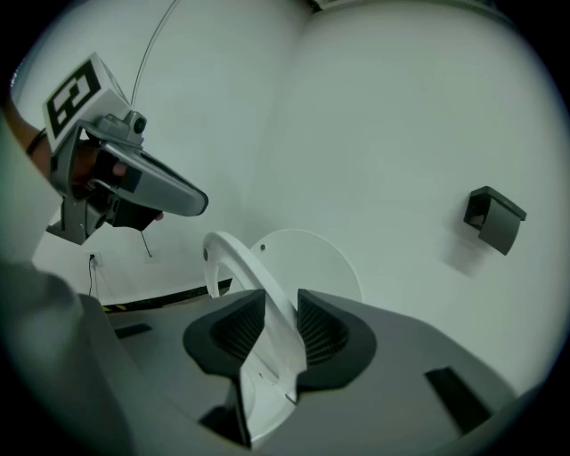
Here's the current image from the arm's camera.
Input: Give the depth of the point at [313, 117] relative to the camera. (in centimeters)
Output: From the viewpoint of this photo, the point at [313, 117] is 53.7 cm away.
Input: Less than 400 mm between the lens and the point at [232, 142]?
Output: No
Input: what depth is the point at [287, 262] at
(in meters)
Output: The distance between the lens and the point at [287, 262] is 0.314 m.
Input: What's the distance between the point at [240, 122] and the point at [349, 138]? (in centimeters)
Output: distance from the point at [240, 122] to the point at [349, 138] is roughly 58.8 cm
